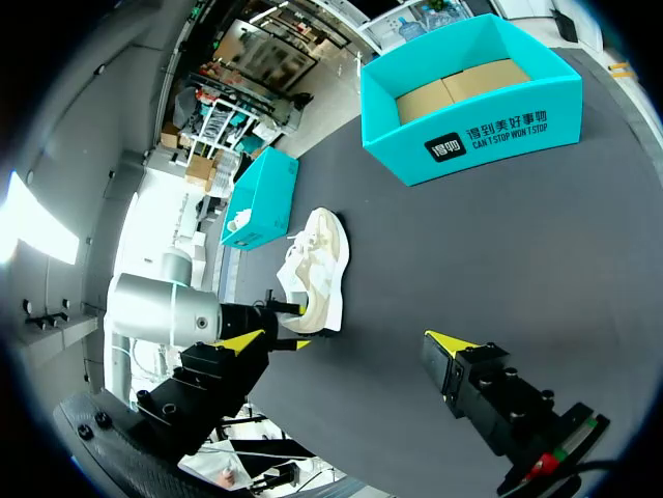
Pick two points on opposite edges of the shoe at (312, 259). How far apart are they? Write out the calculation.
Actual size ≈ 27.0 cm
Endpoints: (304, 333), (319, 208)
Apparent size = √((319 - 304)² + (333 - 208)²) = 126 px
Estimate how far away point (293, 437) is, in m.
0.474
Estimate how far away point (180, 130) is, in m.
2.555
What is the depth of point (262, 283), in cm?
75.4
